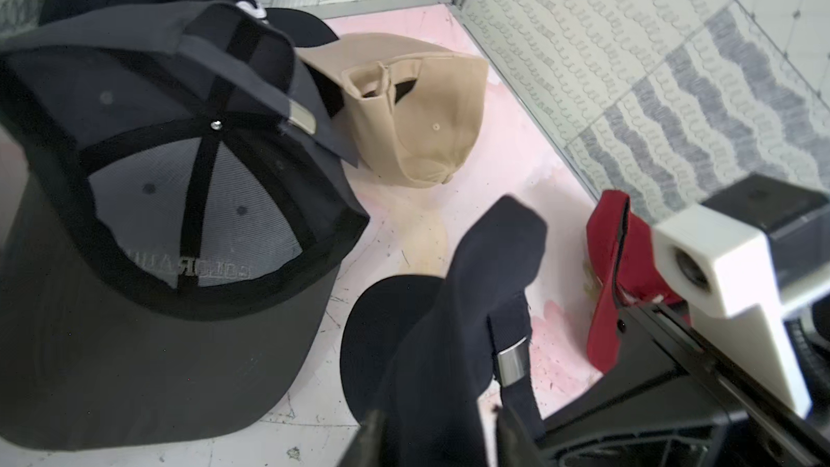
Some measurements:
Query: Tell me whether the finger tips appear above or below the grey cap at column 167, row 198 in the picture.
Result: below
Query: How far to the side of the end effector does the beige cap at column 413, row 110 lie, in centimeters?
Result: left by 3.3
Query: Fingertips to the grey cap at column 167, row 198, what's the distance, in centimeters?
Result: 29.3
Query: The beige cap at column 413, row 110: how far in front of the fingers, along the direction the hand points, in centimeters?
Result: 36.9
